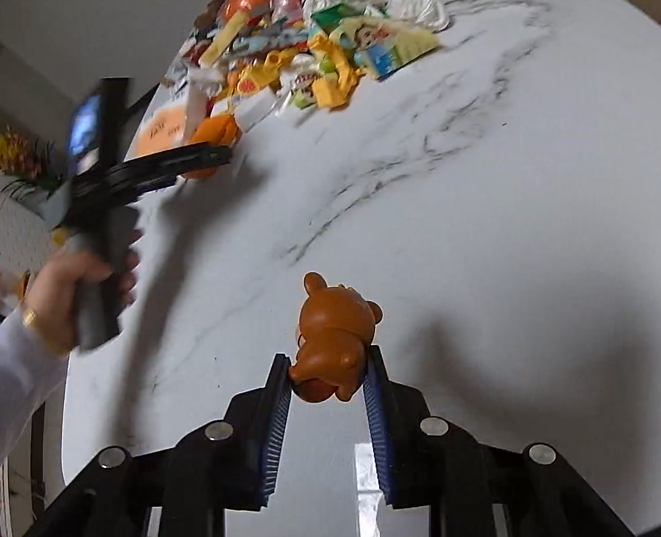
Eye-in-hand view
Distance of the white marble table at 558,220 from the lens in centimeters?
18.0 cm
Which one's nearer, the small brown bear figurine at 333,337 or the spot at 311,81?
the small brown bear figurine at 333,337
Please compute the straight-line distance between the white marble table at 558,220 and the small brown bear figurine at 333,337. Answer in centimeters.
15.5 cm
